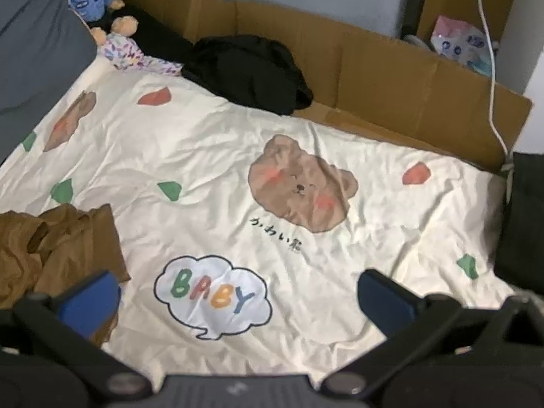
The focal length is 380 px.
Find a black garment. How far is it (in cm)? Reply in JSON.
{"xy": [252, 70], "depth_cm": 82.8}
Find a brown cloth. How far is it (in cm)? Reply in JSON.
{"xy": [8, 255], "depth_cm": 48.0}
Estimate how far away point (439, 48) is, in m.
0.869
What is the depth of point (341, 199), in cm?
67.0
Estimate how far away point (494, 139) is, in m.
0.686
